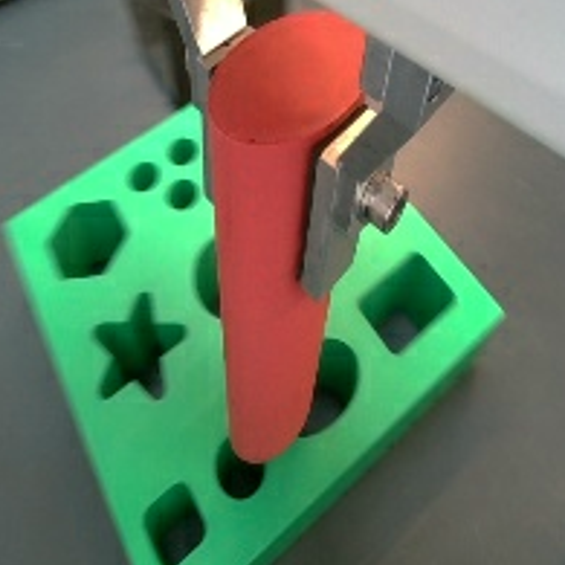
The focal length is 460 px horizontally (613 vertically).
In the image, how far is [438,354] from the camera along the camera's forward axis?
259 mm

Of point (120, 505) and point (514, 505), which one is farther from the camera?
point (514, 505)

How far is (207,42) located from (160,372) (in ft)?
0.659

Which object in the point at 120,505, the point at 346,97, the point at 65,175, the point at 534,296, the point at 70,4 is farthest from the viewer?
the point at 70,4

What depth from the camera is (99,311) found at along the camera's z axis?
0.867 feet

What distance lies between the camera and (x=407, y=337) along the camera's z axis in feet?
1.041

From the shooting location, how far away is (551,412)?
300mm

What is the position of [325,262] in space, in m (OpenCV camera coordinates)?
(0.012, -0.004, 0.130)

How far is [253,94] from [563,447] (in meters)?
0.273

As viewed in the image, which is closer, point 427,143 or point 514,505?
point 514,505

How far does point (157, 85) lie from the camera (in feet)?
1.403

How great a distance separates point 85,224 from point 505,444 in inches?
11.80

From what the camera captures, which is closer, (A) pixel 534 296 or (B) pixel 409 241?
(B) pixel 409 241

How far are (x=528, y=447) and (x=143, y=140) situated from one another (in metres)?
0.299

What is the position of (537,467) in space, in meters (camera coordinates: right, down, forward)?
(0.156, 0.085, 0.284)

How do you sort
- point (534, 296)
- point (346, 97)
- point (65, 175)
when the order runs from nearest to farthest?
point (346, 97) < point (534, 296) < point (65, 175)

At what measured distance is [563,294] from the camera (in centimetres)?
34.0

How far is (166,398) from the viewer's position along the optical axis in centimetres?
24.2

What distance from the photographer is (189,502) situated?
248mm

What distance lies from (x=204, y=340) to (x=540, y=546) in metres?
0.212

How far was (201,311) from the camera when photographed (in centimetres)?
26.7

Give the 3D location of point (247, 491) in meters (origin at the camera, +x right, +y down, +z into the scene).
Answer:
(-0.021, 0.095, 0.269)

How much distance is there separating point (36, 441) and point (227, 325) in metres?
0.189
